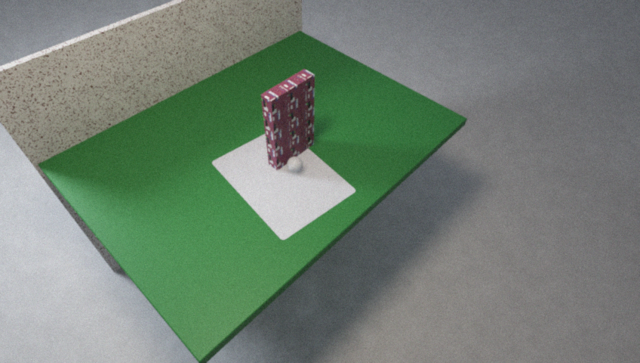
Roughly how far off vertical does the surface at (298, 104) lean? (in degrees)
0°.
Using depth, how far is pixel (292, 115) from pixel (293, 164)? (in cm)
13.4 cm.
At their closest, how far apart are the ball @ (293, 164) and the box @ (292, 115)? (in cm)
1.0 cm.
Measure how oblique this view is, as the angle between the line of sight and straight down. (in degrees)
41°.
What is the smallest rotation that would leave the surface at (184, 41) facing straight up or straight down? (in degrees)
90°.
